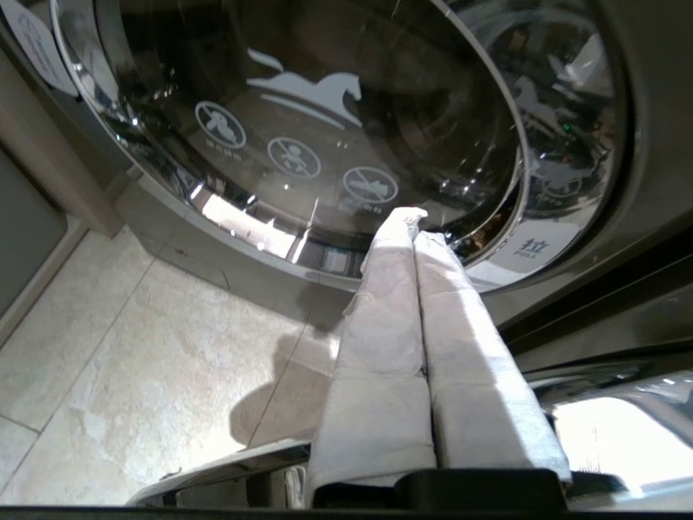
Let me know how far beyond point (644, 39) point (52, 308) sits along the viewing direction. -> approx. 741 mm
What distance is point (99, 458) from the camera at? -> approx. 883 mm
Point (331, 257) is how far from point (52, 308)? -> approx. 697 mm
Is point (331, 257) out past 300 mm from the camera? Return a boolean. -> true
